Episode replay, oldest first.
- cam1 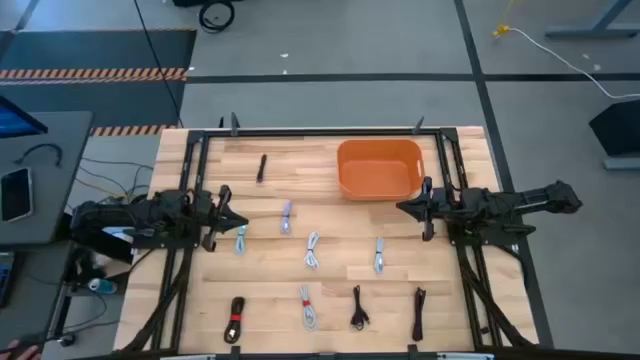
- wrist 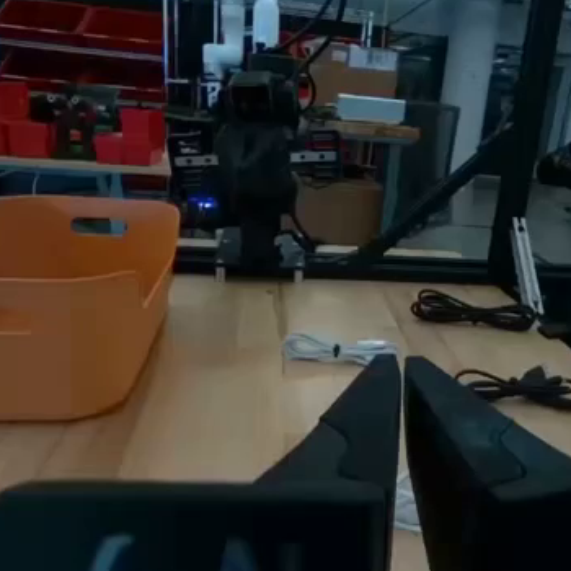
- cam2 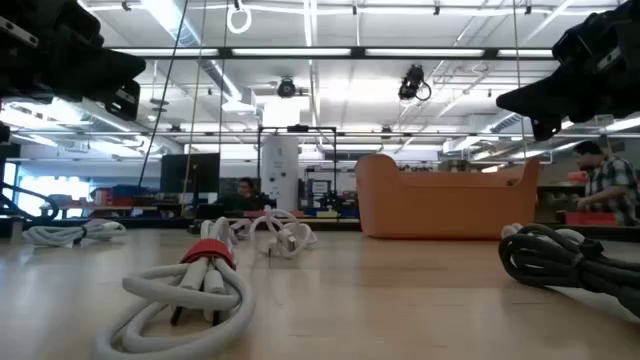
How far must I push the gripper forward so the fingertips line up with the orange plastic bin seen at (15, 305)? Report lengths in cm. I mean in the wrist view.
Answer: Around 22.6 cm
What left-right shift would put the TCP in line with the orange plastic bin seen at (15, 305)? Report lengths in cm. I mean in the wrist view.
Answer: Left 24.0 cm
